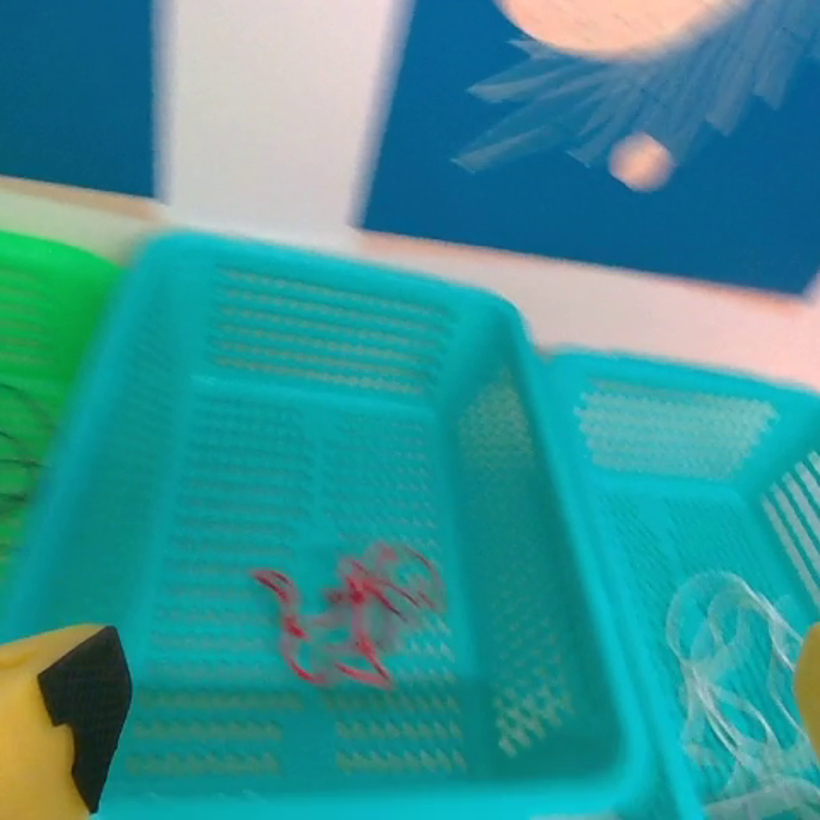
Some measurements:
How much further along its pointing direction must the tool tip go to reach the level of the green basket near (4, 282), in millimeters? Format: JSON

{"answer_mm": 334}

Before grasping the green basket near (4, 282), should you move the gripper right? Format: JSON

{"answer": false}

